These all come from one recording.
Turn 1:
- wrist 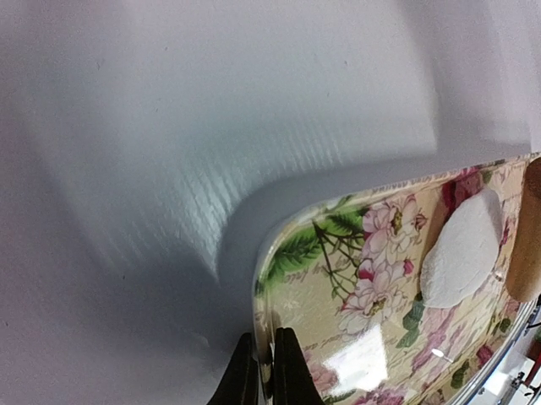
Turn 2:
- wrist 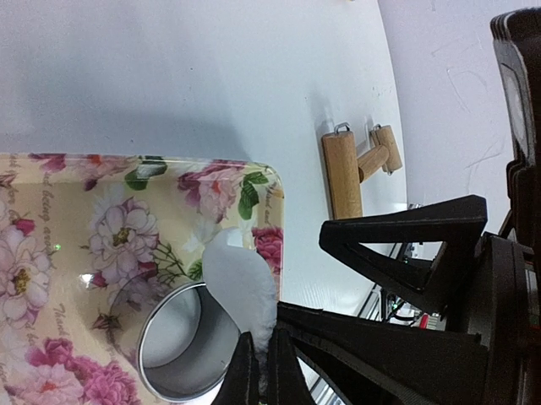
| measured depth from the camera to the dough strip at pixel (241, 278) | 0.099 m |
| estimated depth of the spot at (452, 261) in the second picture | 0.109 m |
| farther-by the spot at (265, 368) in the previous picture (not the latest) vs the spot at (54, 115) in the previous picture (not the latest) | 0.025 m |
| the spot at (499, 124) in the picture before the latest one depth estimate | 0.144 m |
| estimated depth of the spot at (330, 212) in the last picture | 0.288 m |
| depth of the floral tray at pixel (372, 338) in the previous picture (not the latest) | 0.119 m |
